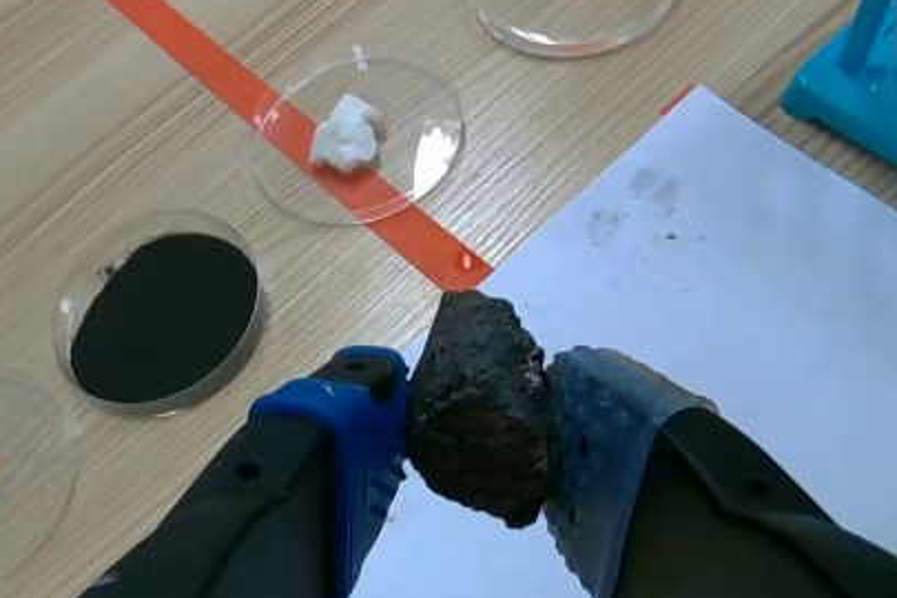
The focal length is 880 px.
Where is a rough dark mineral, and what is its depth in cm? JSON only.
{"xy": [475, 386], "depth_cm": 13.2}
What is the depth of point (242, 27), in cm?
41.7
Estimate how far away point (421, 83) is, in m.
0.380
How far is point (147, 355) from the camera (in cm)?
34.4
